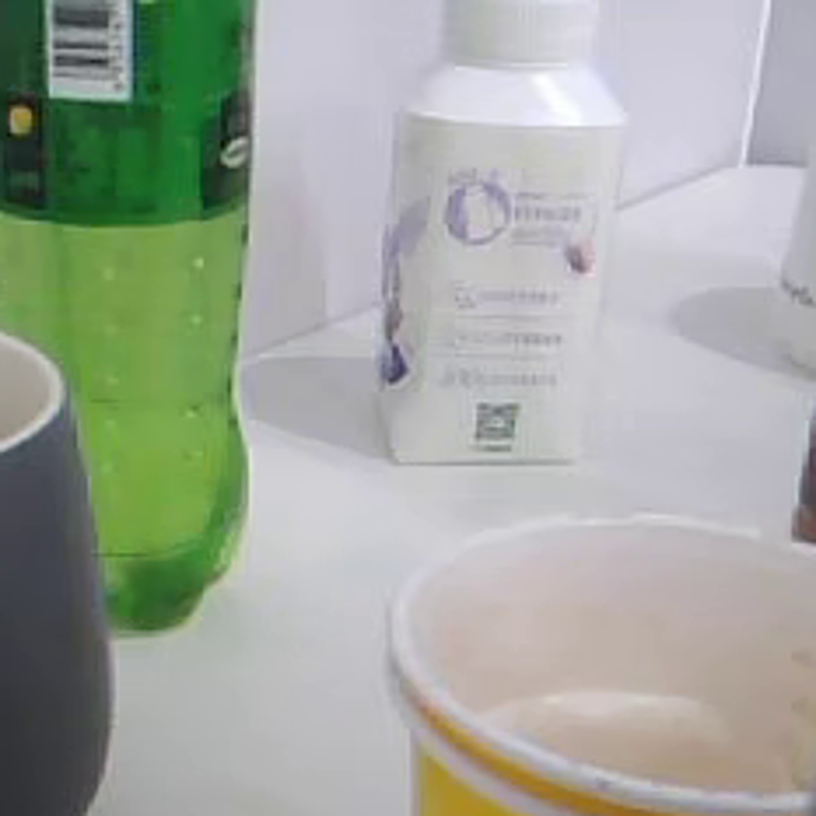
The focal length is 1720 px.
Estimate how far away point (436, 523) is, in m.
0.44
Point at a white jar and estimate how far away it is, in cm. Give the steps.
Pixel: (506, 138)
Edges: (391, 208), (607, 234)
Span in pixels = √((607 - 391)² + (234 - 208)²) = 218 px
Physical span ≈ 5.6 cm
Distance from the camera = focal length · physical span / span in pixels = 1720 · 5.6 / 218 = 44.2 cm
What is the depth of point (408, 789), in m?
0.33
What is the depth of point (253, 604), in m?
0.40
